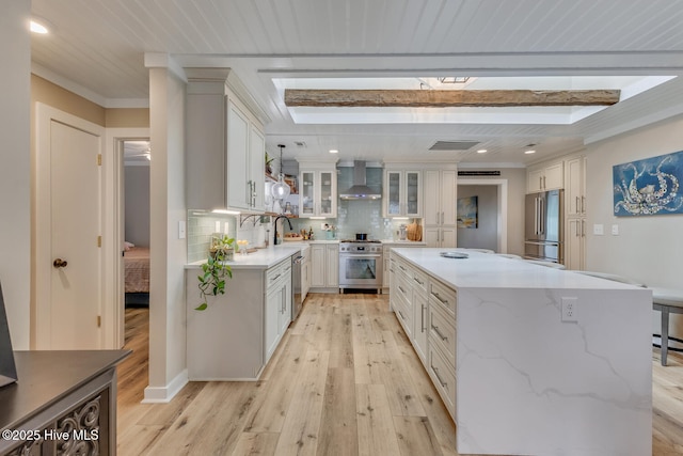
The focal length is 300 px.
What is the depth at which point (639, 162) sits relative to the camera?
3.36m

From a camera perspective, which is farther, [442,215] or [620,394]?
[442,215]

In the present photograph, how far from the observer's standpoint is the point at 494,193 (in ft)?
24.0

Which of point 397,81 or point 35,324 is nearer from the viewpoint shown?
point 35,324

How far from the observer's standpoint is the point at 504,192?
5820 millimetres

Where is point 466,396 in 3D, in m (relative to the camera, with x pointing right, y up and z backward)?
(0.68, -0.91, -1.64)

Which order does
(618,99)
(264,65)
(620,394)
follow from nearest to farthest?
(620,394), (264,65), (618,99)

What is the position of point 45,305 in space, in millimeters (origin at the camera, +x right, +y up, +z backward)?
(-2338, -615, -2396)

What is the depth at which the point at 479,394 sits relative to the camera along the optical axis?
164 centimetres

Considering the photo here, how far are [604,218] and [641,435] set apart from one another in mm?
3101

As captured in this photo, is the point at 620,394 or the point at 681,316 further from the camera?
the point at 681,316

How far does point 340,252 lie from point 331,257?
198mm

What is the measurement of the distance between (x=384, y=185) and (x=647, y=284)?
3.70 metres

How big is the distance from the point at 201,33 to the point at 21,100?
1087mm

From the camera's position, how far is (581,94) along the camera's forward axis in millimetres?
2932

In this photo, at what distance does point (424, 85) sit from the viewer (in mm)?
3164

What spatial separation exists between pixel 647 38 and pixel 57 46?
3840 mm

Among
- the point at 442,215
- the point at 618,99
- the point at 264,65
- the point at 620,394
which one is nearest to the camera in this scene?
the point at 620,394

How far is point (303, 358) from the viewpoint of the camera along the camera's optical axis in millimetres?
2795

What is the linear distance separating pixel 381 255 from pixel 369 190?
1171 millimetres

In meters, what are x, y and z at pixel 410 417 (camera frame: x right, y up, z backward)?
(0.44, -1.21, -1.94)

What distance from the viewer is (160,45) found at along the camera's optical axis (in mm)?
2027

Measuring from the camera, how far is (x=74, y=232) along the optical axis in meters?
2.59
